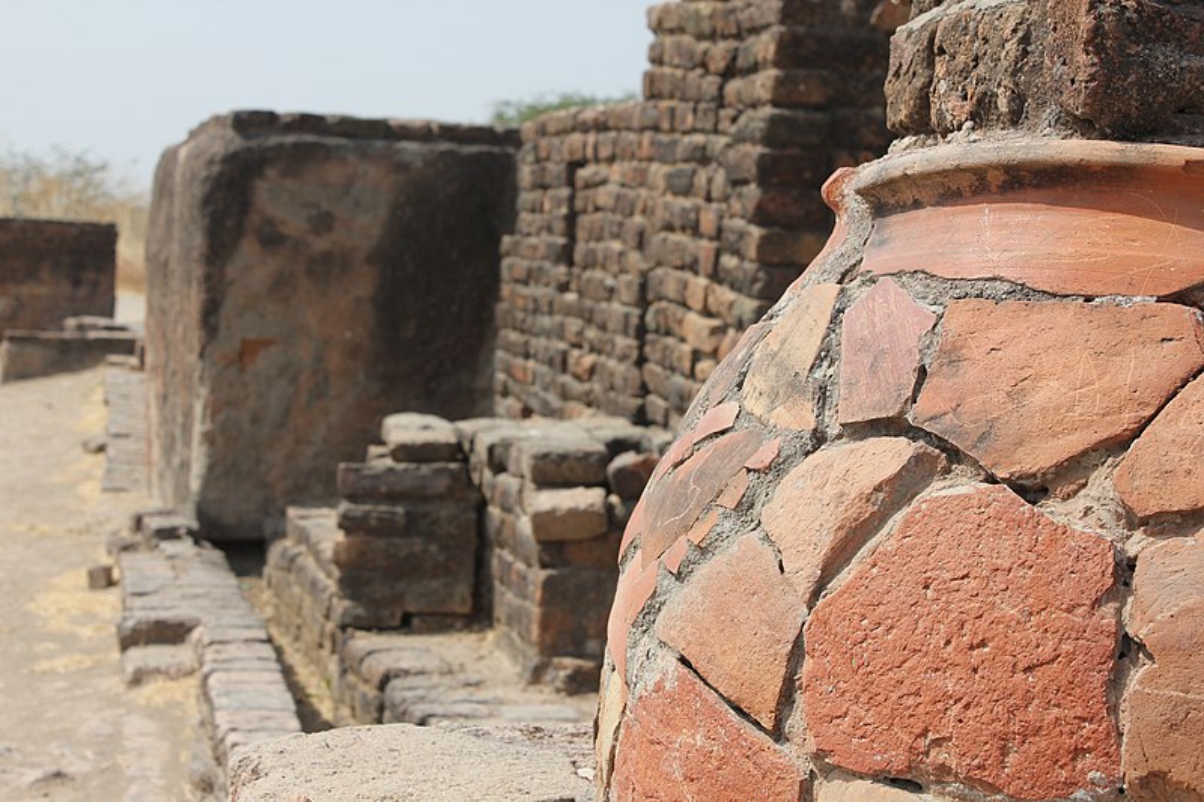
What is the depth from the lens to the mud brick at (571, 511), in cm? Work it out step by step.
Edge pixels: (527, 517), (607, 512)
True size across the view ≈ 26.7 cm
Apparent size = √((607 − 527)² + (517 − 512)²) = 80 px
Focal length ≈ 1640 px
Depth = focal length × true size ÷ apparent size = 1640 × 26.7 ÷ 80 = 547.4 cm
